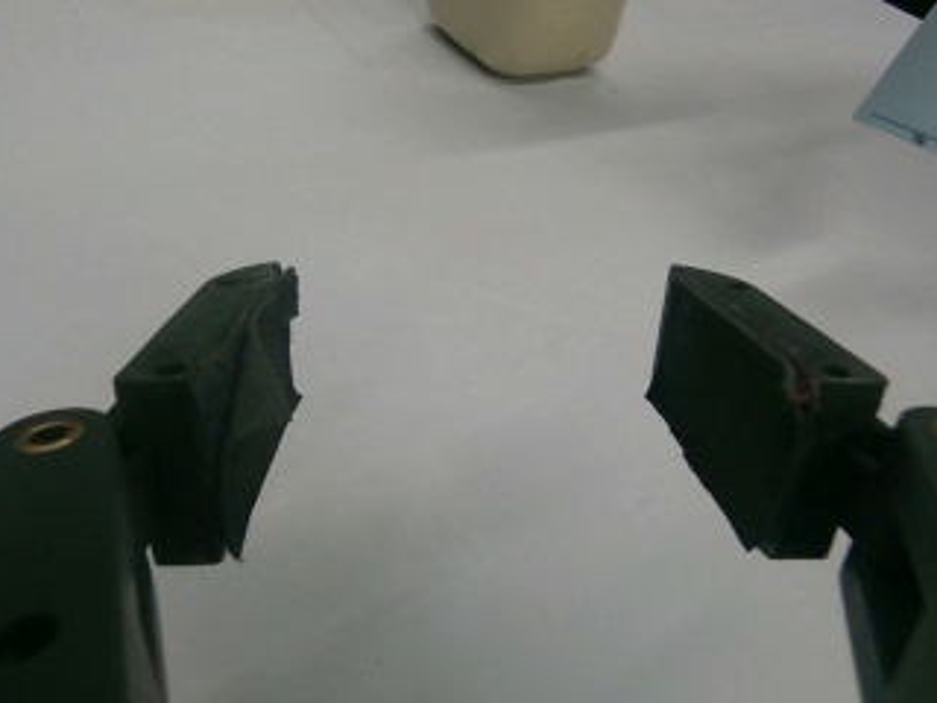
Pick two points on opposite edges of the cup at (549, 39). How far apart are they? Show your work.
Real size ≈ 8.3 cm
Endpoints: (449, 39), (613, 39)
Size in the image = 613 − 449 = 164 px
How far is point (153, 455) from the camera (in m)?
0.07
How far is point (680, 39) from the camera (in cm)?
39.8
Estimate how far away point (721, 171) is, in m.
0.29
